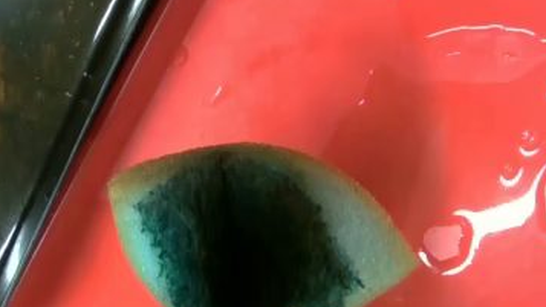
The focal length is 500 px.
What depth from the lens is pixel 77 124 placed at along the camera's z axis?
0.552 ft

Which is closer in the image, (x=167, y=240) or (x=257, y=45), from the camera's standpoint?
(x=167, y=240)

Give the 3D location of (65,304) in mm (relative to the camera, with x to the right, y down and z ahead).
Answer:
(-79, 58, 185)

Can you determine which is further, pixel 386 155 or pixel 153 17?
pixel 386 155

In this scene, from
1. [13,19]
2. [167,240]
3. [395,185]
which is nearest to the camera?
[167,240]

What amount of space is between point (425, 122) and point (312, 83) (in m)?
0.05

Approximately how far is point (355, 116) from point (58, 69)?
0.357ft

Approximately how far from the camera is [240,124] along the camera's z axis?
0.18m

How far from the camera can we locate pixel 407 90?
195 mm

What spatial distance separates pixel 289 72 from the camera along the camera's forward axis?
18.2 cm

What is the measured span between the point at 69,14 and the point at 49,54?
15 mm

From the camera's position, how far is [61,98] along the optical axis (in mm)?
165

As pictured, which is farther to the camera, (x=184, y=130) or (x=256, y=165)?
(x=184, y=130)

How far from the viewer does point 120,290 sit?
0.619ft

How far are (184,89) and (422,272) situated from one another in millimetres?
128

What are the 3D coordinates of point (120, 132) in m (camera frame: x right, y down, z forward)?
(-0.054, -0.008, 0.173)

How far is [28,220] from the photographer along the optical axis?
173 millimetres

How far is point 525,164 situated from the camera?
0.22m

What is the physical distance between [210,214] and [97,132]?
4.58 inches

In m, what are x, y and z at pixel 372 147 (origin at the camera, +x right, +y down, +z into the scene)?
(0.039, -0.003, 0.197)

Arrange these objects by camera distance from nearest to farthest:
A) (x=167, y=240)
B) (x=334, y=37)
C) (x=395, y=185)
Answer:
(x=167, y=240) → (x=334, y=37) → (x=395, y=185)

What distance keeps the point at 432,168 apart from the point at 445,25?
0.187ft

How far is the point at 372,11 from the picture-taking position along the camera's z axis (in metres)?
0.18
